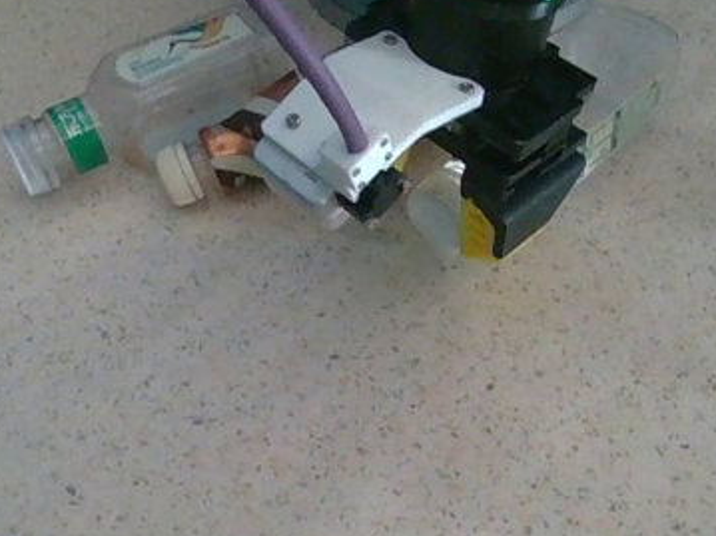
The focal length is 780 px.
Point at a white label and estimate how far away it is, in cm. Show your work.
Pixel: (190, 44)
Endpoints: (118, 74), (243, 22)
Size in pixels = sqrt((243 - 118)^2 + (74 - 22)^2) = 135 px
Actual size: about 7.6 cm
Distance from the camera = focal length * actual size / size in pixels = 780 * 7.6 / 135 = 43.9 cm
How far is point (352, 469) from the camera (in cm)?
34.3
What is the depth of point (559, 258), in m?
0.400
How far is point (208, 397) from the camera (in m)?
0.369
